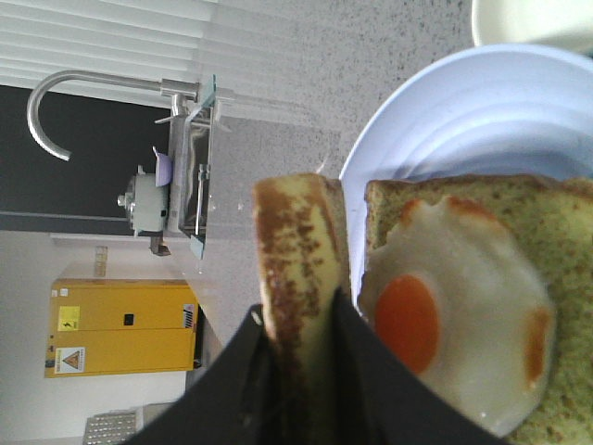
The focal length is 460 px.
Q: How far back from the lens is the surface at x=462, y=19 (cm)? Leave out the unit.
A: 21.6
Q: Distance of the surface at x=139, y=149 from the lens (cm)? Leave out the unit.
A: 196.2
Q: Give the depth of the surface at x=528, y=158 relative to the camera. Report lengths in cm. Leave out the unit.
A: 17.5
